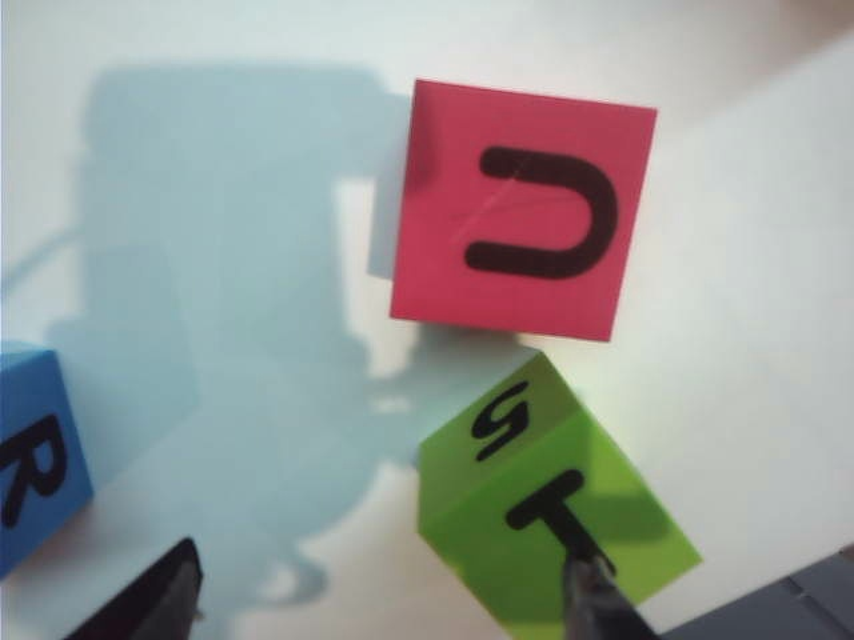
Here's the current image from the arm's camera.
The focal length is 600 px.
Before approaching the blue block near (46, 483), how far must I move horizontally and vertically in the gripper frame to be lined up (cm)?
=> 10.3 cm to the left / 4.5 cm down
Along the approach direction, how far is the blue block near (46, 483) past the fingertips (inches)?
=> About 2.5 in
